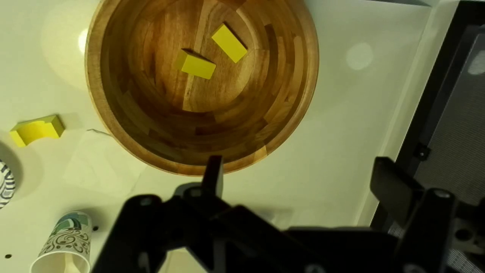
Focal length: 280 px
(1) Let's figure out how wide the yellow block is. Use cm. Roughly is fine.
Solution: Something like 3 cm.
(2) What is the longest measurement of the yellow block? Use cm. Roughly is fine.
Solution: Best guess, 6 cm.
